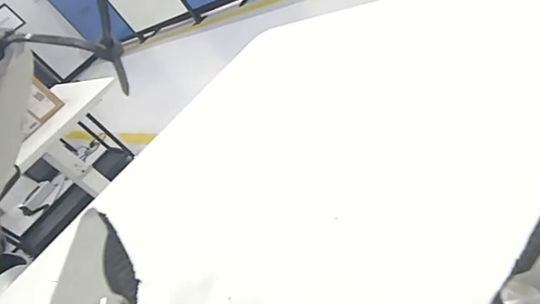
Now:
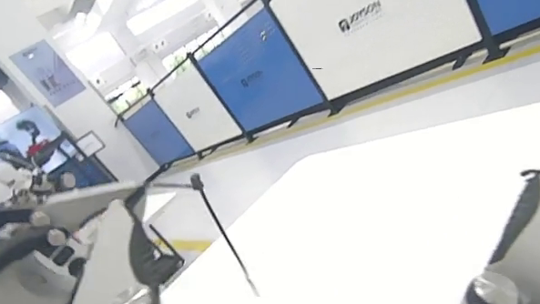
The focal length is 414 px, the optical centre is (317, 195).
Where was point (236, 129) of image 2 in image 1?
[180, 6]
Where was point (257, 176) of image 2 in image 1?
[210, 62]
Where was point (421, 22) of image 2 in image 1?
out of view
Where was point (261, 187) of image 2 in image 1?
[214, 74]
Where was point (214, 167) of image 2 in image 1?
[158, 51]
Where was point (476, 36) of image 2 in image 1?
out of view
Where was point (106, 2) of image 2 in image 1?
out of view
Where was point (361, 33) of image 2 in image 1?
out of view
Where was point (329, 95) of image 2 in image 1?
out of view
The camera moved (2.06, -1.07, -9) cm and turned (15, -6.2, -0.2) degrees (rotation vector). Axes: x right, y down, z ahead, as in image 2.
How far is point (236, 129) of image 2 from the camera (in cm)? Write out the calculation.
Same point in image 1: (180, 6)
Lens distortion: small
With the camera's turn undone = (180, 6) rotated by (-15, 6.2, 0.2) degrees = (237, 128)
Shift in x = 237 − 236 = 1 px, too small to triangulate
Depth by eye ≈ 419.3 cm
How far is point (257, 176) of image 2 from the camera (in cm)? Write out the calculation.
Same point in image 1: (210, 62)
Lens distortion: small
With the camera's turn undone = (210, 62) rotated by (-15, 6.2, 0.2) degrees = (261, 176)
Shift in x = 261 − 257 = 4 px, too small to triangulate
Depth by eye ≈ 305.6 cm
